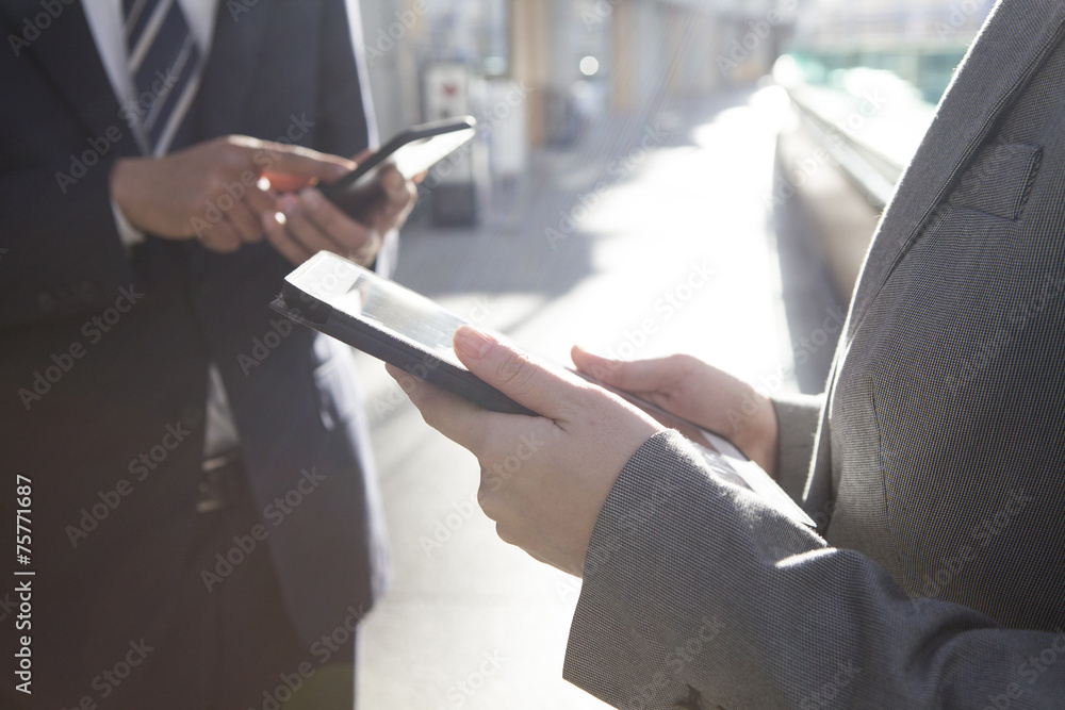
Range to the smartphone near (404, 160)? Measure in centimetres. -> About 63.5 cm
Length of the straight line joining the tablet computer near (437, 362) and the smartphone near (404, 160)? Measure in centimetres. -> About 25.2 cm
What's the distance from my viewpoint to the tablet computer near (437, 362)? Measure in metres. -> About 0.420 m
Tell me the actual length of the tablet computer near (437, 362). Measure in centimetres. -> About 25.7 cm
